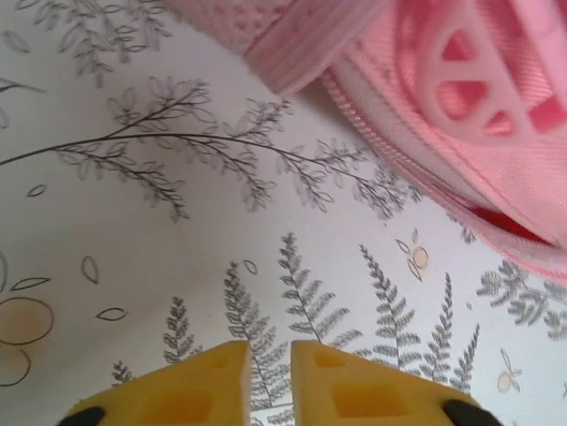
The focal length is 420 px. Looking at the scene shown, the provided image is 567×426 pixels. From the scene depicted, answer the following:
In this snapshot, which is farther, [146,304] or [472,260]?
[472,260]

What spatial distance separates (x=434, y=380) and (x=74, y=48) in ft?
0.52

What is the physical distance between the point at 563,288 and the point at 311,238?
5.67 inches

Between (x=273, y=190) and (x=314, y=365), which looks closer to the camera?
(x=314, y=365)

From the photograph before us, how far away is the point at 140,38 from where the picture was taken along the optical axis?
105 millimetres

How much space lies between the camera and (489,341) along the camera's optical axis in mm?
174

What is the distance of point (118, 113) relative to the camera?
0.336 feet

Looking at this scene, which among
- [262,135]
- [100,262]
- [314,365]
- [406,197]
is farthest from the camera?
[406,197]

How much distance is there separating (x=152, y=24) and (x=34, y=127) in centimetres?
4.0

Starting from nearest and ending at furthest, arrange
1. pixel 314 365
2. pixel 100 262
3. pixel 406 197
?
pixel 314 365 < pixel 100 262 < pixel 406 197

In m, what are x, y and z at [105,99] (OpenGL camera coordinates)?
(-0.044, 0.028, -0.101)

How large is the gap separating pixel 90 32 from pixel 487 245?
16.0 centimetres

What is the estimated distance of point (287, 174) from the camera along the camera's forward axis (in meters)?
0.13

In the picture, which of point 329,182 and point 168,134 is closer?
point 168,134

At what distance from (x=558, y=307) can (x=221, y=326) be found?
0.551 feet

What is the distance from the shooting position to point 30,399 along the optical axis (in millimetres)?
93

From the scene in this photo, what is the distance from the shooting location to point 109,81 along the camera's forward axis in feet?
0.33

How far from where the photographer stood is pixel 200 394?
7.1 cm

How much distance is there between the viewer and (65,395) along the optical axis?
97 millimetres

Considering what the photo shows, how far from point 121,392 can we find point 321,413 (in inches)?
1.30

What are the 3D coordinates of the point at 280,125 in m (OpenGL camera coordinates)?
(-0.001, 0.026, -0.125)

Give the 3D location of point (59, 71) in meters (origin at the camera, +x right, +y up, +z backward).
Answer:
(-0.053, 0.034, -0.096)

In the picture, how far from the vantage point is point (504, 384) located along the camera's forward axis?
17.9 centimetres
